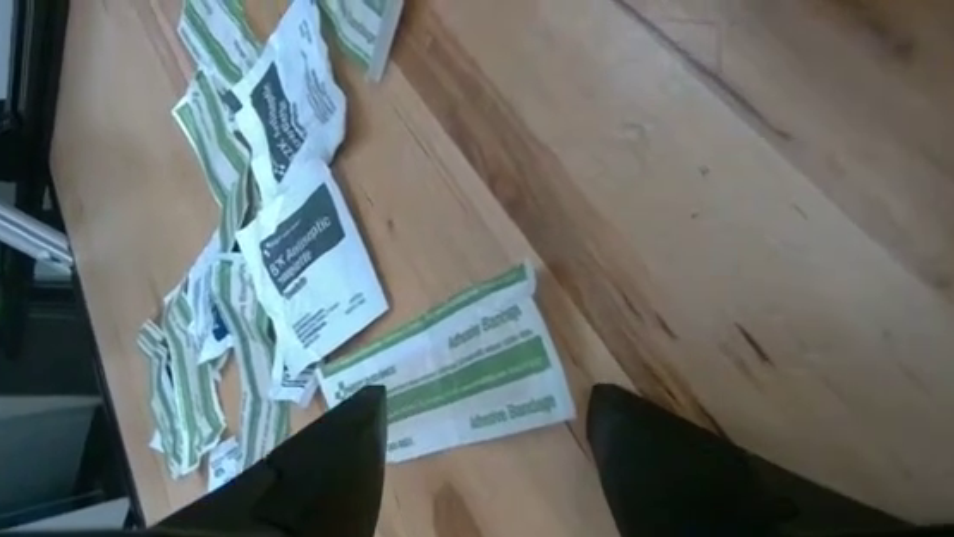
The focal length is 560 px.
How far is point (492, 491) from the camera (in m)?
0.128
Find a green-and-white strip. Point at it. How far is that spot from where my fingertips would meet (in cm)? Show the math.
Where the fingertips would meet: pixel (499, 405), depth ≈ 10.9 cm
Green-and-white strip: pixel (452, 365), depth ≈ 13.3 cm
Forward = object depth − fingertip depth = 13.3 − 10.9 = 2.4 cm
Right of the fingertips ≈ -0.9 cm
Down from the fingertips ≈ -0.5 cm
Straight-line distance = √(forward² + right² + down²) = √(2.4² + (-0.9)² + (-0.5)²) = 2.6 cm
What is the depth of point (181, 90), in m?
0.226
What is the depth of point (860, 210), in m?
0.077
